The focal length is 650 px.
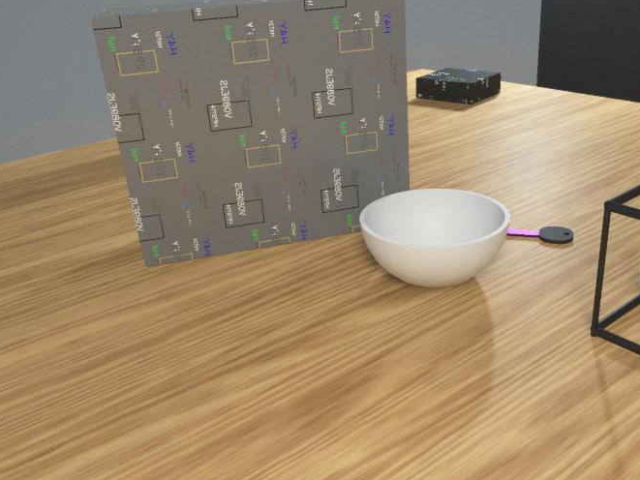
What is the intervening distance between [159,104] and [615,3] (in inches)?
36.50

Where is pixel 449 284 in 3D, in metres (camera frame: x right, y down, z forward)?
(0.078, 0.027, 0.391)

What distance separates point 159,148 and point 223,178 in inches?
1.81

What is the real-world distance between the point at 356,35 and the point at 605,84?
2.795ft

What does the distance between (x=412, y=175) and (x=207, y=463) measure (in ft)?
1.210

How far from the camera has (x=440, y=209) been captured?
446mm

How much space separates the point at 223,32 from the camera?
411mm

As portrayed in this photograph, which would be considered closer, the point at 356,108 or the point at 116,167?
the point at 356,108

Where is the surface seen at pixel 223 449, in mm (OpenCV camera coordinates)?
(-43, 92, 290)

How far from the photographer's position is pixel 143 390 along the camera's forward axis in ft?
1.098

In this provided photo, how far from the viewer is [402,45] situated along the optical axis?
0.438m

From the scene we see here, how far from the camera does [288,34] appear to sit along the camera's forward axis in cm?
42.0

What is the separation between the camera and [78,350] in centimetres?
37.4

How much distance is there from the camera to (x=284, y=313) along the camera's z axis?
0.391 meters

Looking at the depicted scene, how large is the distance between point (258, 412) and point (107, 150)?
0.514 meters

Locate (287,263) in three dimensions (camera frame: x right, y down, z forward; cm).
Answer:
(-2.3, 1.6, 45.1)

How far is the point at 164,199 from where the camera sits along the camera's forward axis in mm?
446

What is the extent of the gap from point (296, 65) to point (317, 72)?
1.4 centimetres

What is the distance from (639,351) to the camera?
32.0cm
